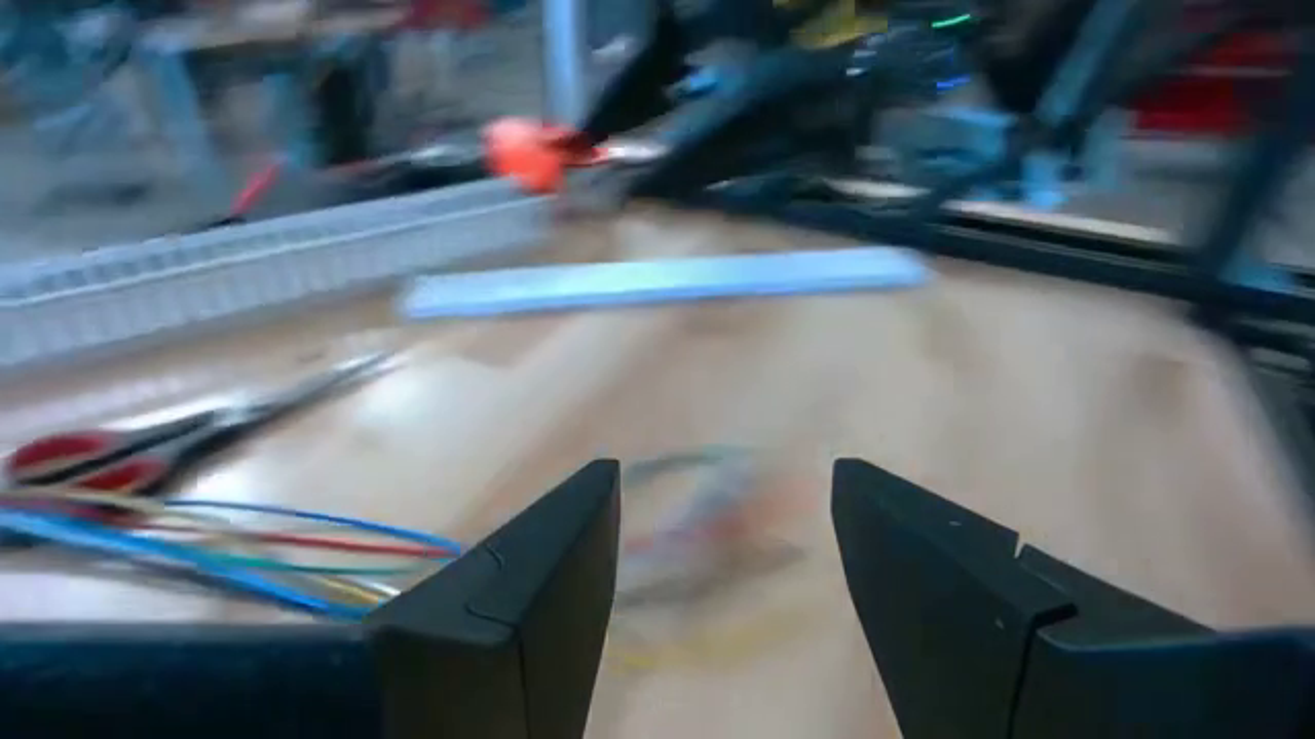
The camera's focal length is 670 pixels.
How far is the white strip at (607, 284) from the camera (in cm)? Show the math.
Real size: about 41.2 cm
Edge pixels: (401, 299), (923, 263)
Apparent size = sqrt((923 - 401)^2 + (299 - 263)^2) = 523 px
Depth = focal length * real size / apparent size = 670 * 41.2 / 523 = 52.8 cm
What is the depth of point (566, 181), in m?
0.583
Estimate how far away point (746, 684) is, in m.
0.236
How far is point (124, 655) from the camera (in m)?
0.035
